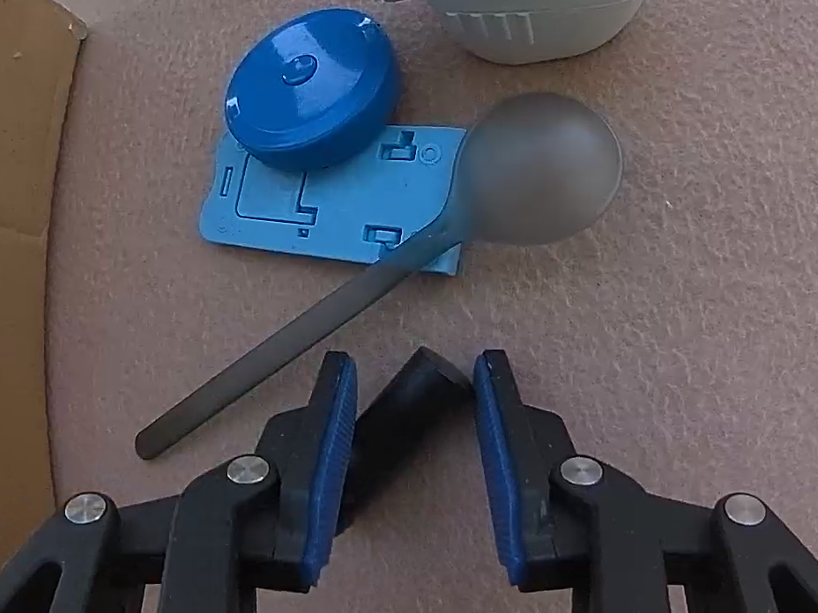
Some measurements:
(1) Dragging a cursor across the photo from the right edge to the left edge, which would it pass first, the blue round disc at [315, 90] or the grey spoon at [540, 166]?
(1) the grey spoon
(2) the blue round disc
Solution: 1
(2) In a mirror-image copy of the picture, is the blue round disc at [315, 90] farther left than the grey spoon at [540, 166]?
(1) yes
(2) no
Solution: 2
